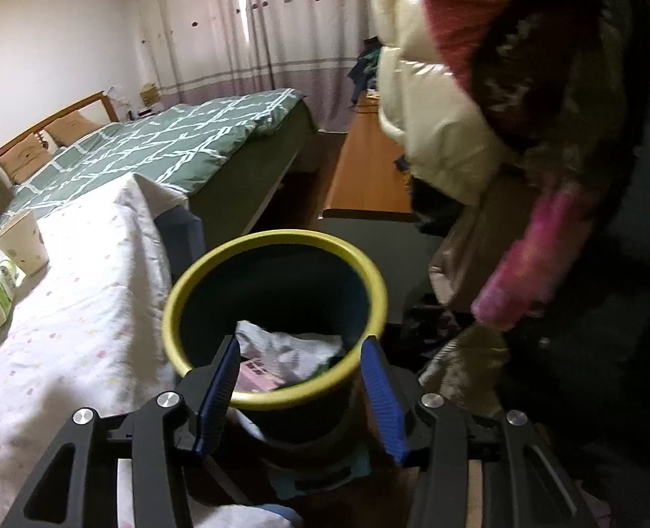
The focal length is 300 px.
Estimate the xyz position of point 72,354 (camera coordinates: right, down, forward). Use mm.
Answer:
(-224, 80, 184)

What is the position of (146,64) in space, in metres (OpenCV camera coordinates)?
(-2.009, -2.365, 2.407)

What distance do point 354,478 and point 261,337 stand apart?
0.649 meters

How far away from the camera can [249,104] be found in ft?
5.345

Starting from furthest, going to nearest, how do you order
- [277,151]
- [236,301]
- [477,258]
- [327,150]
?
[327,150]
[277,151]
[236,301]
[477,258]

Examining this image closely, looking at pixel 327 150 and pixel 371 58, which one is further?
pixel 327 150

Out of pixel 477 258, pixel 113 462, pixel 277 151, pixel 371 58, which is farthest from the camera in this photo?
pixel 371 58

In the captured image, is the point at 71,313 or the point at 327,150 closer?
the point at 71,313

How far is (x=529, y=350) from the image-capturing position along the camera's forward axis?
0.695ft

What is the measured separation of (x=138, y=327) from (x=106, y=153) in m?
1.864

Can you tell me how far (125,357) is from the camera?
19.5cm

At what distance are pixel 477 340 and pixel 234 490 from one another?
59.8cm

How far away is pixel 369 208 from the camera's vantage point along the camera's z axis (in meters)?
0.637

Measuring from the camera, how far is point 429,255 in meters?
0.657

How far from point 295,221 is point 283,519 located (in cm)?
160.1

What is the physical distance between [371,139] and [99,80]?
120.70 inches

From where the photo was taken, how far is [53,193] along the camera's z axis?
108.8cm

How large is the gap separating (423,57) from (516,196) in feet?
0.507

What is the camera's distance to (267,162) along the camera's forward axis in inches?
54.85

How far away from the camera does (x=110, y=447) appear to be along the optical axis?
5.3cm

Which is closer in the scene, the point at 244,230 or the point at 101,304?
the point at 101,304

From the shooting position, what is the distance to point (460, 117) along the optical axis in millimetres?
206

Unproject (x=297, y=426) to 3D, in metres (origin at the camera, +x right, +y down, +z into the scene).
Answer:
(-0.034, 0.221, 0.361)
